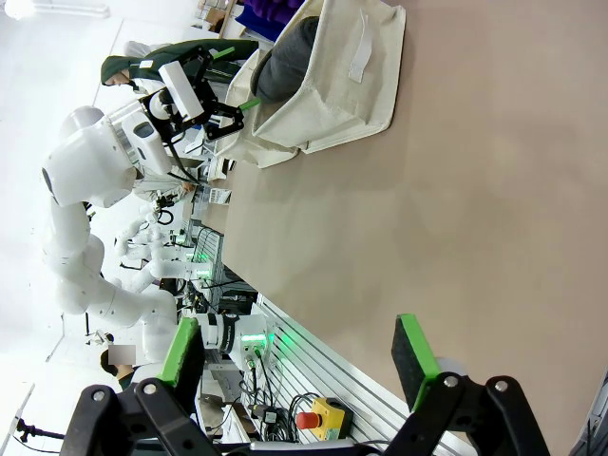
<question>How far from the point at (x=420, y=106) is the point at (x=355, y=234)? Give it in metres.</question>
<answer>approx. 0.196 m</answer>
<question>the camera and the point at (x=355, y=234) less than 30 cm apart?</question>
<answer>nope</answer>
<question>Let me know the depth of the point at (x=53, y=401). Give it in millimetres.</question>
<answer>approx. 2862 mm</answer>
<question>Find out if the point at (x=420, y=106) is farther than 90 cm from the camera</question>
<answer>nope</answer>
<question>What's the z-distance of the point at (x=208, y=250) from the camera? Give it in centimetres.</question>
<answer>approx. 242.7 cm</answer>
